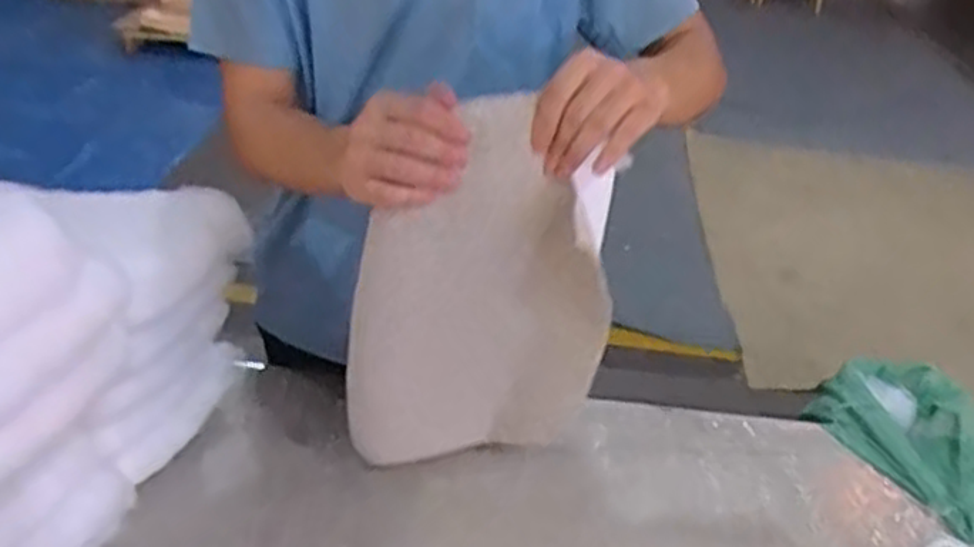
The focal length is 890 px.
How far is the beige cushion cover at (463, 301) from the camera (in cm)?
80.7
